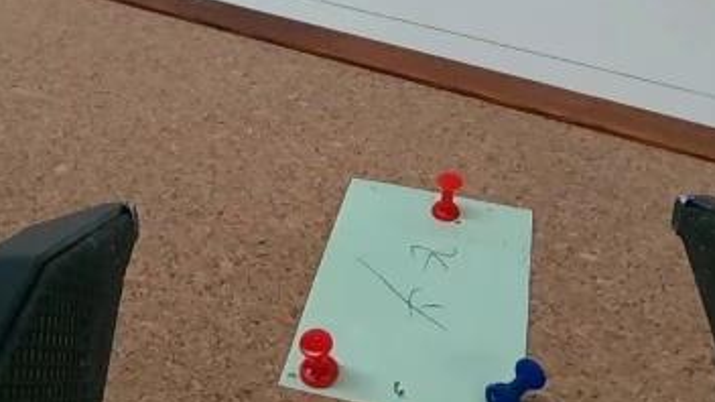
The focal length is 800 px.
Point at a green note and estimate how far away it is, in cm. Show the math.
Location: (413, 303)
Opposite edges: (314, 277), (528, 326)
Span in the image = √((528 − 314)² + (326 − 277)²) = 220 px
True span ≈ 5.1 cm
Distance = focal length × true span / span in the image = 800 × 5.1 / 220 = 18.5 cm
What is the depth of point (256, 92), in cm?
26.3
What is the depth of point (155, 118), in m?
0.246
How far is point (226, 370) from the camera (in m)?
0.168
